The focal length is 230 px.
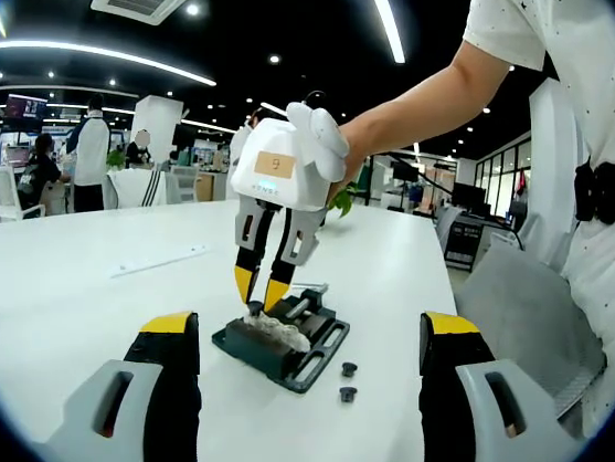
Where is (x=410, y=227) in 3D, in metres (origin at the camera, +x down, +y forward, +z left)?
(-0.017, 1.306, -0.615)

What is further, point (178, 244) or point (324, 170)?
point (178, 244)

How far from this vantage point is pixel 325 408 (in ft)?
0.614

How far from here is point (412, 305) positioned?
0.415 m

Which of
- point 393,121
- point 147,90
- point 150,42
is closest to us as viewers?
point 393,121

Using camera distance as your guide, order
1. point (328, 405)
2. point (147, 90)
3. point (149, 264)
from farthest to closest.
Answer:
point (147, 90) → point (149, 264) → point (328, 405)

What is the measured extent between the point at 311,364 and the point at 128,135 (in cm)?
685.5

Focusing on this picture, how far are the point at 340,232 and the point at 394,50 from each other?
2.676m

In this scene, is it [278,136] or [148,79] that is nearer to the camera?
[278,136]

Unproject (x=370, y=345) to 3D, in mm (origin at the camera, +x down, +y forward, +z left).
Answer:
(164, 297, -89)

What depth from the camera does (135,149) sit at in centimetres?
318.9

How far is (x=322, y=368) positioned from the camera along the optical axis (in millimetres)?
244

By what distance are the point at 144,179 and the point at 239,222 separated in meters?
1.054

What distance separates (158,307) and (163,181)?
0.977 meters

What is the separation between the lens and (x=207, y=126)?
5630 mm

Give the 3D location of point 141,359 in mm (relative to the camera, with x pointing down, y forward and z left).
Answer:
(48, 59, 59)

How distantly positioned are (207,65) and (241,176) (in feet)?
15.699

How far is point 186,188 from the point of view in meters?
3.054

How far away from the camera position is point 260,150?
0.479 ft

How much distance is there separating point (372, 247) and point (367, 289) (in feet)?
1.154

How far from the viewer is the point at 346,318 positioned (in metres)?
0.362

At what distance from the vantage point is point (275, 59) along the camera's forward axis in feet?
10.467
